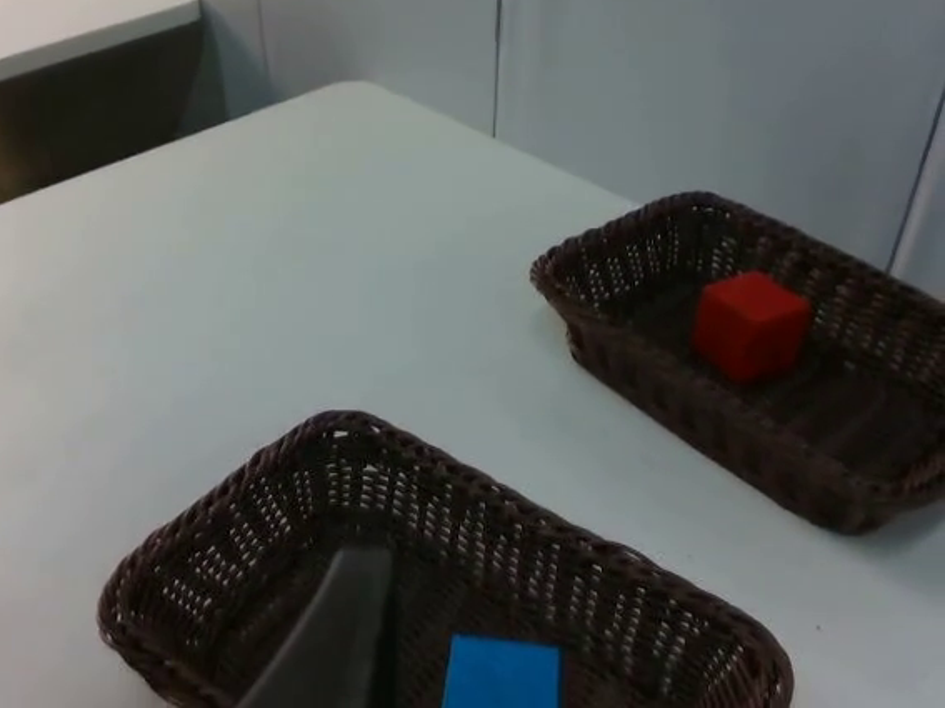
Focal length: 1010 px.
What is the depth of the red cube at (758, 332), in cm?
66.7
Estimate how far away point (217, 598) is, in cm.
53.7
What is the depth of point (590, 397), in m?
0.69
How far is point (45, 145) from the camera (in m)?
1.87
